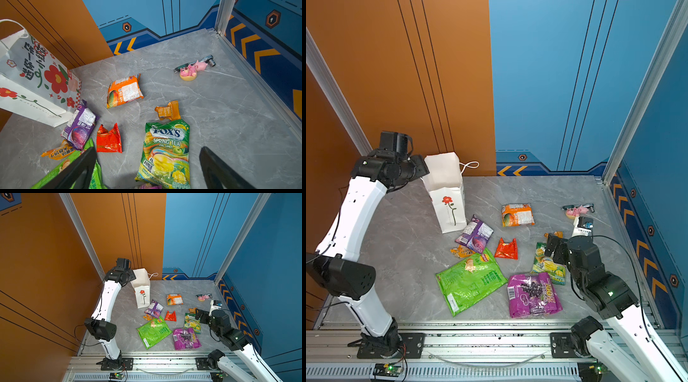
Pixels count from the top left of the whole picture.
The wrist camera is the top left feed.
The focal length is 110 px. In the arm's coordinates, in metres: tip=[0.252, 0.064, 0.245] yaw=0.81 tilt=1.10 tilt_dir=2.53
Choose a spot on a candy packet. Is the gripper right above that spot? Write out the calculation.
Candy packet: pixel (164, 155)
Where the gripper would land: (169, 163)
Offset right in the picture ≈ -0.009 m
Offset up in the picture ≈ 0.016 m
Picture right, in the arm's axes = (cos(yaw), sin(yaw)) = (cos(0.81), sin(0.81)) = (0.689, 0.724)
Picture up, in the arm's axes = (-sin(yaw), cos(yaw)) = (-0.724, 0.689)
Move = offset right × picture right + offset up × picture up = -0.009 × (0.689, 0.724) + 0.016 × (-0.724, 0.689) = (-0.018, 0.005) m
New position = tip + move = (0.252, 0.064) + (-0.018, 0.005) = (0.234, 0.069) m
Length of the move = √((-0.018)² + 0.005²) = 0.019 m
Lined up (within 0.02 m)? 0.019 < 0.02, so yes
